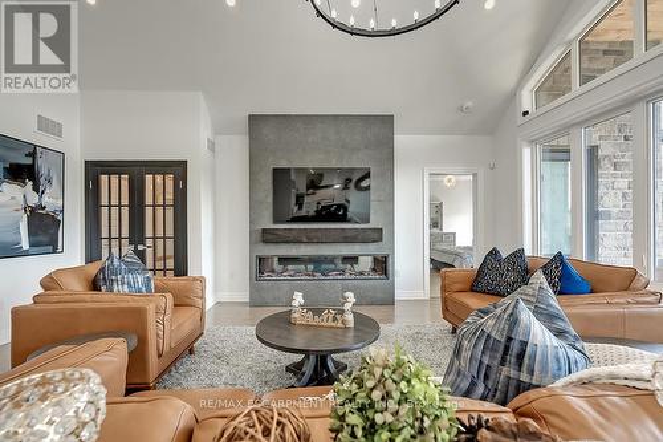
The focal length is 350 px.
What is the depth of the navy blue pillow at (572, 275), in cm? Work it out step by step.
Endpoints: (563, 255), (563, 294)
Actual span: about 30.6 cm
Span in the image = 294 - 255 = 39 px
Depth = focal length * actual span / span in the image = 350 * 30.6 / 39 = 274.6 cm
